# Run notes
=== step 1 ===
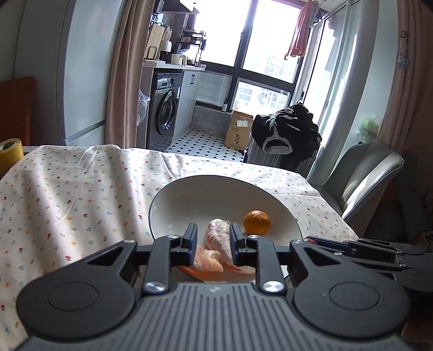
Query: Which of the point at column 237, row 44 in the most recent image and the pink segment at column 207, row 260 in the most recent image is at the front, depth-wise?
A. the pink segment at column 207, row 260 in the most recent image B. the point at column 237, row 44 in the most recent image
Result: A
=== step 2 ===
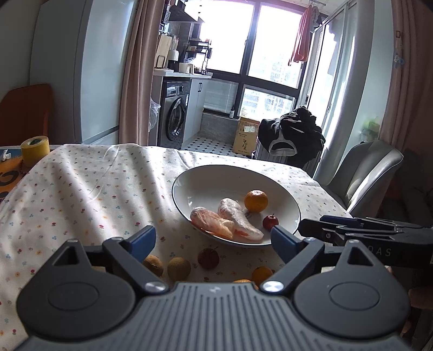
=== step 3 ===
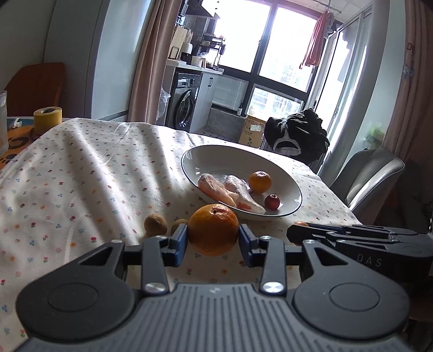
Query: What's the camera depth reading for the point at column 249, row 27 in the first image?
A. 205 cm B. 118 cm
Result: A
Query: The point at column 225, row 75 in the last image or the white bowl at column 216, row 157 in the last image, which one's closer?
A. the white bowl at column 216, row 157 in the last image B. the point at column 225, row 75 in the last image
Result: A
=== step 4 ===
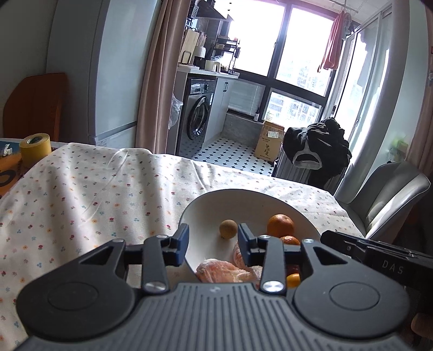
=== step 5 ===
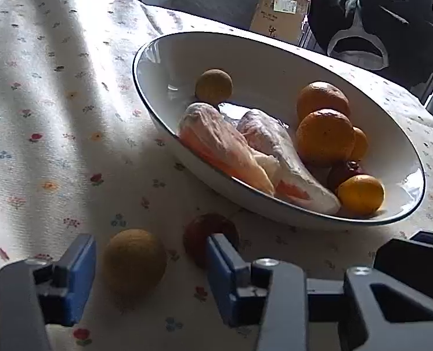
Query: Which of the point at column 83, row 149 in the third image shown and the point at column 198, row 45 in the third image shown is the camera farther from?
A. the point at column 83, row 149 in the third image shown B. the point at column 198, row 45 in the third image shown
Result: B
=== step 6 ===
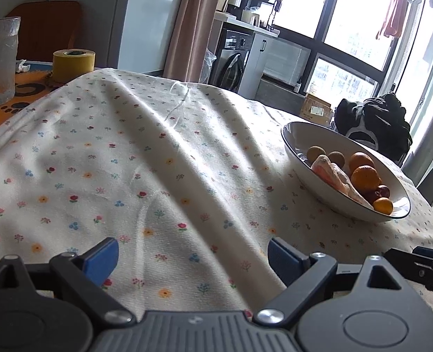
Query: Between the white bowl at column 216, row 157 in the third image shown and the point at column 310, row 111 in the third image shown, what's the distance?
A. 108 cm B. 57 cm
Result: A
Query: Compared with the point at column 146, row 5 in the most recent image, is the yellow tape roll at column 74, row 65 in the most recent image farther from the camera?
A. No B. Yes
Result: A
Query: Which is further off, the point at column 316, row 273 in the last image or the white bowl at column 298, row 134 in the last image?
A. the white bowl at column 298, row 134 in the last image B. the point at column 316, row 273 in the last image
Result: A
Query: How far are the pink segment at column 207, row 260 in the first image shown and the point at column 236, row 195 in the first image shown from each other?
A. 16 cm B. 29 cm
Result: A
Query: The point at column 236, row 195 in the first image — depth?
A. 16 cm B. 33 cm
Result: B
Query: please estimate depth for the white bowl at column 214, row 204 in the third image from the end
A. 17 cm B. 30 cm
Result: B
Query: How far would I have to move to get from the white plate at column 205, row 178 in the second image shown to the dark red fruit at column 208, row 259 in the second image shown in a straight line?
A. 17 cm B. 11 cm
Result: A
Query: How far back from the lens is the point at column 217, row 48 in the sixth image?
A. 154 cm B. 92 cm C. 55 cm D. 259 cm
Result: A
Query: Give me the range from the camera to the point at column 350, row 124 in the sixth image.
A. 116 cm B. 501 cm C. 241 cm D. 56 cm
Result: A
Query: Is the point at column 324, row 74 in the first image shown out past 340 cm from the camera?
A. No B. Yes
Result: A
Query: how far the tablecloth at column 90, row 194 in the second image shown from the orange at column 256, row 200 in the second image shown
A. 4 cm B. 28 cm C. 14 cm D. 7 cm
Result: B
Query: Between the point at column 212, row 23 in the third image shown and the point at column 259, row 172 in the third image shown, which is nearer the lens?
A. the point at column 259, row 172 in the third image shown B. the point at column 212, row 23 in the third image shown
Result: A
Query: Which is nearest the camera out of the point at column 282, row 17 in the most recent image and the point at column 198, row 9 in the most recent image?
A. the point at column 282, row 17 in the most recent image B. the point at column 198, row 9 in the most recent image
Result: B
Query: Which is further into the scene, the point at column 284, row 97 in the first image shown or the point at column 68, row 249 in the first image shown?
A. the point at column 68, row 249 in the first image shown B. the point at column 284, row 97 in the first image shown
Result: B
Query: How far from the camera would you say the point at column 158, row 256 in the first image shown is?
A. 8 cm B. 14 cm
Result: A
